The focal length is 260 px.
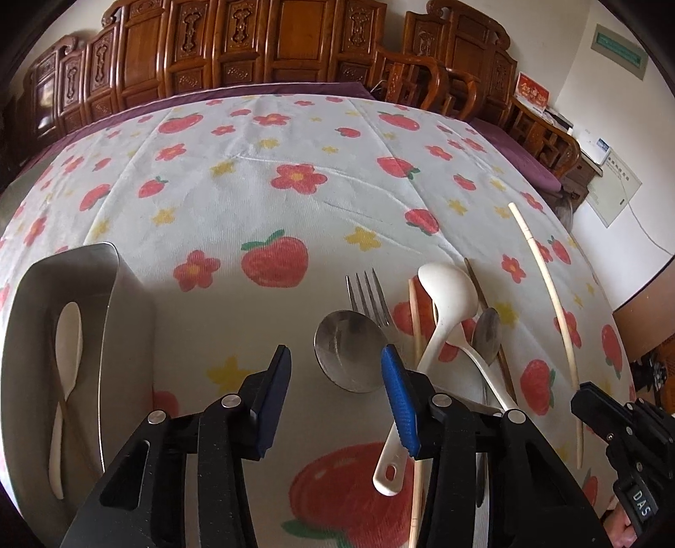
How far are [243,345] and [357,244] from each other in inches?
4.54

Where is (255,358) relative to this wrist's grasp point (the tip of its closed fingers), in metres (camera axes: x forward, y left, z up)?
(0.014, 0.048, -0.007)

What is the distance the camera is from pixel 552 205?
0.831 meters

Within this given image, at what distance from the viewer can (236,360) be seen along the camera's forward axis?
0.463ft

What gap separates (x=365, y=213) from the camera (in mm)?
226

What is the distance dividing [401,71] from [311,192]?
0.768 metres

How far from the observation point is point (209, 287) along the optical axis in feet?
0.537

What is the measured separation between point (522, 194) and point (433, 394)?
42.5 cm

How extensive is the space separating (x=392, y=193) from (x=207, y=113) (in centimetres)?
35.0

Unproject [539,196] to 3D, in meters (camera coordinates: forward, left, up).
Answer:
(0.357, -0.382, 0.170)

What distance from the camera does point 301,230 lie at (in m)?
0.203

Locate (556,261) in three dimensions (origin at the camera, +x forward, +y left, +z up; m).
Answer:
(0.253, -0.292, 0.033)

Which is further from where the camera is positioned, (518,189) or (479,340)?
(518,189)

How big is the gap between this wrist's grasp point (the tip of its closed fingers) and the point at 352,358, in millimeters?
9

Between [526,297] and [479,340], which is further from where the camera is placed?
[526,297]

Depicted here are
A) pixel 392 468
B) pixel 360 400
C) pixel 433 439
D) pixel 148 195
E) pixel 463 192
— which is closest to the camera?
pixel 433 439

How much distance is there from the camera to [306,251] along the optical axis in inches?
7.58

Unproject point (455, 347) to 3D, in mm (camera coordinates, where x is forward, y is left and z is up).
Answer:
(168, -84, -43)

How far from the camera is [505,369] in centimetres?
16.3

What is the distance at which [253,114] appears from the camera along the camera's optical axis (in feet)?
1.074

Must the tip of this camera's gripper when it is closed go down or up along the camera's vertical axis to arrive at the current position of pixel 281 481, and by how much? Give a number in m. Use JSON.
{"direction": "down", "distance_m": 0.069}

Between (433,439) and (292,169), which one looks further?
(292,169)

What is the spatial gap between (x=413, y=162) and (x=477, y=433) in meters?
0.321

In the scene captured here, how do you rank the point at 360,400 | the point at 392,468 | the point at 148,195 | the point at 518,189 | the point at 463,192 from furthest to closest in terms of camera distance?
the point at 518,189 → the point at 463,192 → the point at 148,195 → the point at 360,400 → the point at 392,468

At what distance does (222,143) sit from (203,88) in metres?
0.896

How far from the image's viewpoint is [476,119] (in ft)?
3.035

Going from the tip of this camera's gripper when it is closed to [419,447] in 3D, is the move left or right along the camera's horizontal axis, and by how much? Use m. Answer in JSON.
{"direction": "right", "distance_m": 0.024}
